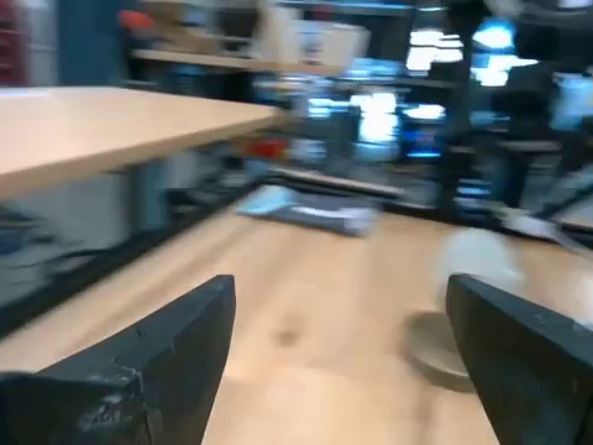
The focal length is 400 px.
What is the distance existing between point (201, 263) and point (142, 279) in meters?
0.072

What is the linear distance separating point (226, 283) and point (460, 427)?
0.277 m

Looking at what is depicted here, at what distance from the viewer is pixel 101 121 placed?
2.399ft

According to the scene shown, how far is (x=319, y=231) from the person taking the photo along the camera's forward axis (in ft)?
2.035

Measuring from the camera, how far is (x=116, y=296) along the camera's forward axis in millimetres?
421

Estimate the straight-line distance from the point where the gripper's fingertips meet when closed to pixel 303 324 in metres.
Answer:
0.301

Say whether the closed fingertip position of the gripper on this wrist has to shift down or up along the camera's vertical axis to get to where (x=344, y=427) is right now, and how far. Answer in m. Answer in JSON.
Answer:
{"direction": "down", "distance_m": 0.129}

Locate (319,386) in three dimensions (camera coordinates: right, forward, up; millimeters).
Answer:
(19, 324, -134)

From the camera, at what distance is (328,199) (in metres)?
0.731

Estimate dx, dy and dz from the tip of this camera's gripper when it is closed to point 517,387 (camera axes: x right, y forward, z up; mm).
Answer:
(29, -34, -12)

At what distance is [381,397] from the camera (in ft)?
1.041

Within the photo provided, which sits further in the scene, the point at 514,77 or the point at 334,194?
the point at 334,194

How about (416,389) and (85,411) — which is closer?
(85,411)

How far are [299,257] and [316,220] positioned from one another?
4.75 inches

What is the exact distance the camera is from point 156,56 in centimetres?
246.2

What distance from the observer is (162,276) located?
0.465m

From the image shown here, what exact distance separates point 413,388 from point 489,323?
277mm

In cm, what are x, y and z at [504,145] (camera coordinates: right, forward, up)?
(24.1, 45.6, 8.9)

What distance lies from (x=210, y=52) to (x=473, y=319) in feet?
8.769

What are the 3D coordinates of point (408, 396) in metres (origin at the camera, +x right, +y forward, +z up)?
(0.091, 0.321, -0.142)

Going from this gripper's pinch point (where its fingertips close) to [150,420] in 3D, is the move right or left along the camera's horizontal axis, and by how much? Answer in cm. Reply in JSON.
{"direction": "left", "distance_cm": 3.7}

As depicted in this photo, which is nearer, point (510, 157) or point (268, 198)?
point (510, 157)

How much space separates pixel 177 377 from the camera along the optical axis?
0.073 m

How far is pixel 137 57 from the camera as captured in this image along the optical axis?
8.149 feet

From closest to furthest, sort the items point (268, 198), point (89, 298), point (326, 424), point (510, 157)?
point (326, 424) → point (89, 298) → point (510, 157) → point (268, 198)

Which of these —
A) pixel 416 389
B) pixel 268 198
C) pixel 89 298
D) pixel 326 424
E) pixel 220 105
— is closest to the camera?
pixel 326 424
